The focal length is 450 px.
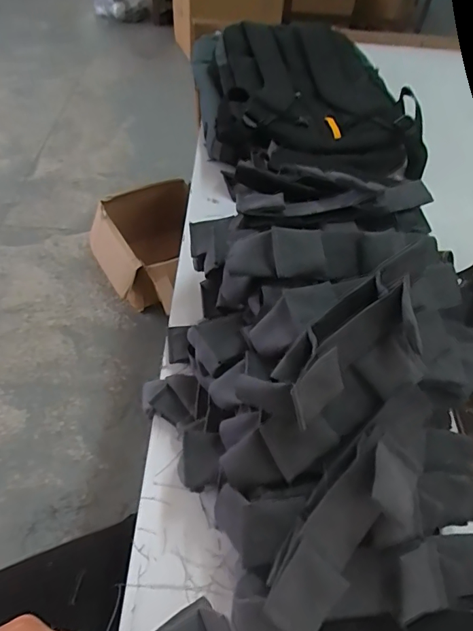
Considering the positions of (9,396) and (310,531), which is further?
(9,396)

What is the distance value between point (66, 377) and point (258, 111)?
107.3 cm

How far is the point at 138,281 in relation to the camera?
56.42 inches

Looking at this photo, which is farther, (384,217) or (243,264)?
(384,217)

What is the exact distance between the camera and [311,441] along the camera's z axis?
0.337 meters

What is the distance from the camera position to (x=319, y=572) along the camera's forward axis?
0.305 metres

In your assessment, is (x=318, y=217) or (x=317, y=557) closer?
(x=317, y=557)

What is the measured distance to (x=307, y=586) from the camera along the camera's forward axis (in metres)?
0.299

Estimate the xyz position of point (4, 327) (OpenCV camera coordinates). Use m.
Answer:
(-0.818, 0.042, 1.573)

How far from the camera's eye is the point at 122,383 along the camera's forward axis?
1386 millimetres

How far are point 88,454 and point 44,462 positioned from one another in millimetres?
119

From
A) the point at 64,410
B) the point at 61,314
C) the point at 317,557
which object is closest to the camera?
the point at 317,557

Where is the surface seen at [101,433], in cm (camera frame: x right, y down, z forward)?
(-39.7, 34.7, 131.2)

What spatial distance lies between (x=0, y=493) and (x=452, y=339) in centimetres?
119.9

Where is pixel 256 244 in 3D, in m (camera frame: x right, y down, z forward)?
(0.018, -0.062, 0.391)

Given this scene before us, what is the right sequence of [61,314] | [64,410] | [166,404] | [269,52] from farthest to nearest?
[61,314] → [64,410] → [269,52] → [166,404]

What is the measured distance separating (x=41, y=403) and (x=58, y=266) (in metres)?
0.581

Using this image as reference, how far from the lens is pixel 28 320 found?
1.564m

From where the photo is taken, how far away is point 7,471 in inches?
47.64

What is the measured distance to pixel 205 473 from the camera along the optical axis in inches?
14.48

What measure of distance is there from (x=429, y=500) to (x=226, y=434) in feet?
0.566

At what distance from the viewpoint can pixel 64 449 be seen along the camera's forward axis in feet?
4.053
